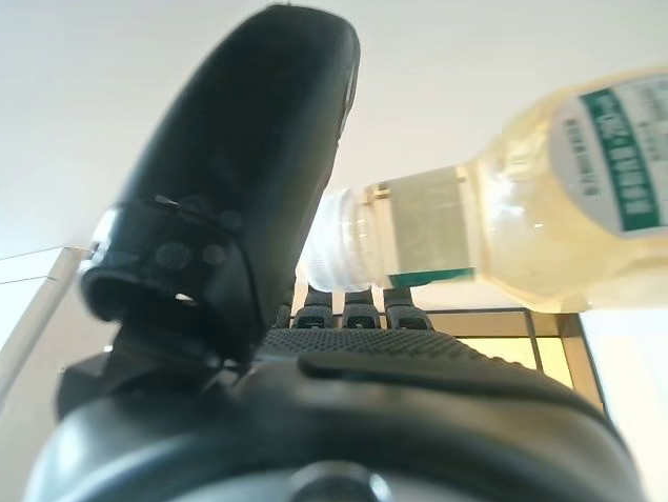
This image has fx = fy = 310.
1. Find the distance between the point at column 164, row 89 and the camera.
10.0 inches
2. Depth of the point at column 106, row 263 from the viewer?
1.9 inches
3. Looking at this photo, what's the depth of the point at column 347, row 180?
12.7 inches
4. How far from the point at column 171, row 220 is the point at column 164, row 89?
10.5 inches
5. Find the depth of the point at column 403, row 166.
11.9 inches
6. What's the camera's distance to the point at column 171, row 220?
2.0 inches
